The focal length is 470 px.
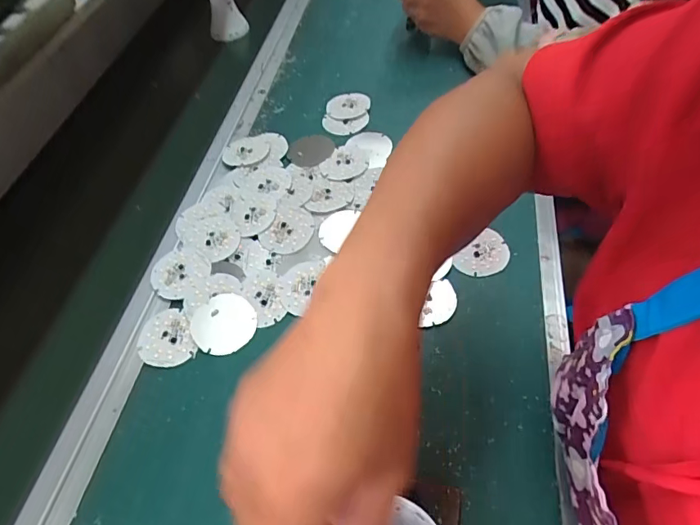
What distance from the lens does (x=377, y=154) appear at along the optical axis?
574 mm

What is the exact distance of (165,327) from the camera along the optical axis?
0.454 metres

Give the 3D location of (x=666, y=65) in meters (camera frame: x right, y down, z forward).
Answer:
(0.138, -0.086, 0.203)

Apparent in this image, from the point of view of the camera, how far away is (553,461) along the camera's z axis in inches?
14.12

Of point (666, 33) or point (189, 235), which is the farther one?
point (189, 235)

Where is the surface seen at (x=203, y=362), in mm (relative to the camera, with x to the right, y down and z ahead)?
(-136, 93, 431)

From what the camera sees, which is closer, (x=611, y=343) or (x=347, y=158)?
(x=611, y=343)

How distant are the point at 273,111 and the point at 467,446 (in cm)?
51.3

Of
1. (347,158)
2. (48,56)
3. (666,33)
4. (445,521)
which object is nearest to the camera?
(666,33)

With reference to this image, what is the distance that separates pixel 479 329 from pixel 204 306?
0.879 ft

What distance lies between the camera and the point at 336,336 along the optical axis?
0.572 ft

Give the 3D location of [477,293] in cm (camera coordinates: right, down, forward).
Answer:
(12.5, 3.0, 45.4)

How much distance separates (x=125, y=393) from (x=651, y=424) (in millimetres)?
398

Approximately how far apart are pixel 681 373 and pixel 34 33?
35.29 inches

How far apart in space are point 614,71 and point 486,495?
0.970ft

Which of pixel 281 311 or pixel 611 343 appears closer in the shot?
pixel 611 343

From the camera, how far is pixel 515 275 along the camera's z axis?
1.524 feet

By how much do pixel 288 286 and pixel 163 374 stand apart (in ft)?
0.463

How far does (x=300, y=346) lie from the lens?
18.2 centimetres

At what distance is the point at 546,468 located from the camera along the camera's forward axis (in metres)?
0.357

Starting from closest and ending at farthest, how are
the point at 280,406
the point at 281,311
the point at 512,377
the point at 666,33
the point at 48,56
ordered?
the point at 280,406
the point at 666,33
the point at 512,377
the point at 281,311
the point at 48,56

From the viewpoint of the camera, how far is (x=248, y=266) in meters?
0.489

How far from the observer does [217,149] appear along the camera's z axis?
2.028 feet
